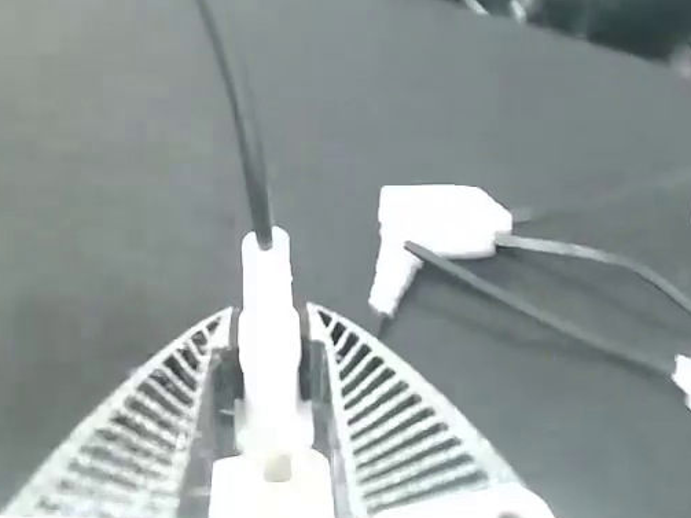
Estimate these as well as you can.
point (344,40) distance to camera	43 cm.
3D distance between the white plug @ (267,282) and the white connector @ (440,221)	17 cm.
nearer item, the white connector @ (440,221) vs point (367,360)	Point (367,360).
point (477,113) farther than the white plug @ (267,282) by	25 cm.
